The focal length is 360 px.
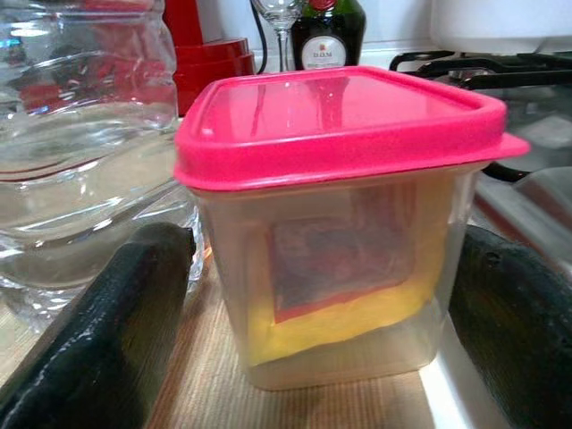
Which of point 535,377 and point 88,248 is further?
point 88,248

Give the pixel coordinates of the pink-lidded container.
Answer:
(335,224)

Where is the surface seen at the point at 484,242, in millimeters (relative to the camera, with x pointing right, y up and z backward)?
(44, -7, -79)

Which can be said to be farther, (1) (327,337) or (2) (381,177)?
(1) (327,337)

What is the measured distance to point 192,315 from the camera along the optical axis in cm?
11.4

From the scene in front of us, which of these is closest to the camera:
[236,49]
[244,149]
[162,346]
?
[244,149]

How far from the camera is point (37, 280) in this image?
0.326ft

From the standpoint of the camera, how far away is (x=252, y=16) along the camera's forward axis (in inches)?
18.67

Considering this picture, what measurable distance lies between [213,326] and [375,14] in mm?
513

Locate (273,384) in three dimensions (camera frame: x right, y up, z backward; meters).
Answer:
(-0.003, -0.044, -0.091)

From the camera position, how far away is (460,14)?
357 mm

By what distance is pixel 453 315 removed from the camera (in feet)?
0.308

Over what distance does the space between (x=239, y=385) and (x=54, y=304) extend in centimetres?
5.8

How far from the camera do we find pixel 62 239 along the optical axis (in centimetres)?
9.5

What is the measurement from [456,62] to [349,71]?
265 mm

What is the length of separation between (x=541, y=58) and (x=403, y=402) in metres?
0.373

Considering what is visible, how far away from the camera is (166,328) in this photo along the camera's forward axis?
8.1cm

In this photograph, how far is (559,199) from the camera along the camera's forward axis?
13.6 centimetres
